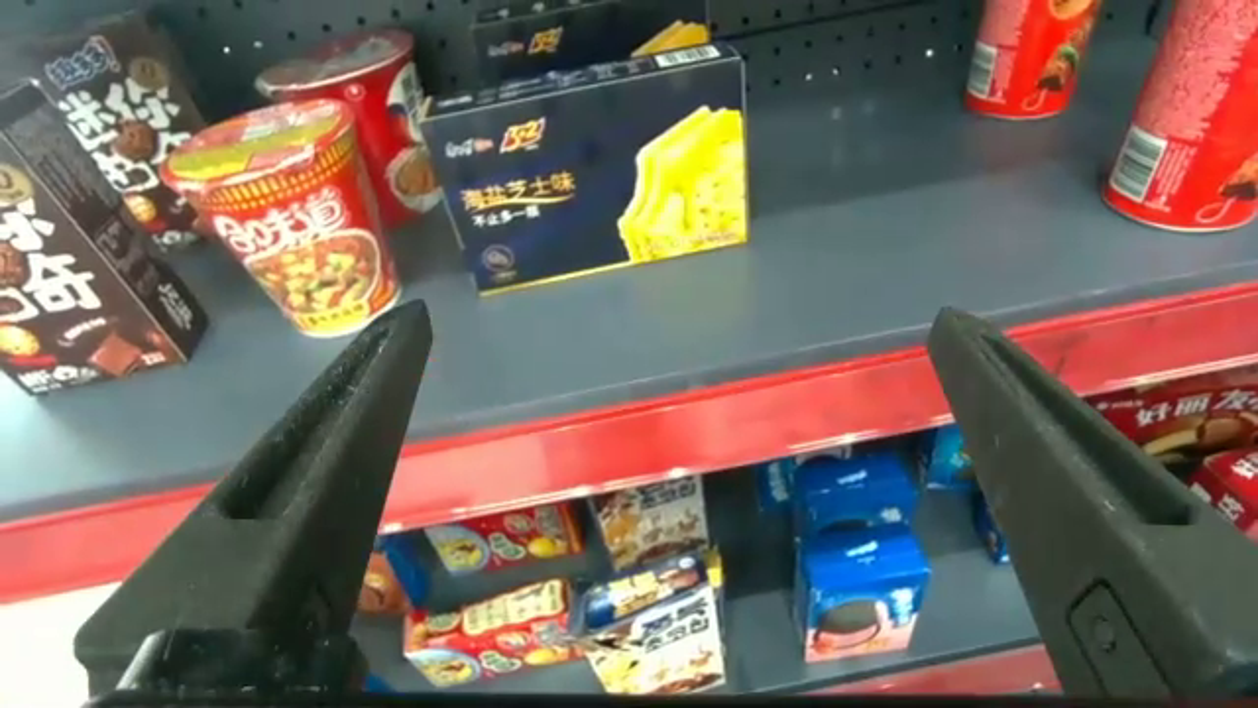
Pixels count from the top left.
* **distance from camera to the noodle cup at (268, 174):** 283mm.
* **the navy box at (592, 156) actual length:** 154mm.
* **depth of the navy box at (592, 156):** 319mm.
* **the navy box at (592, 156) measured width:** 103mm.
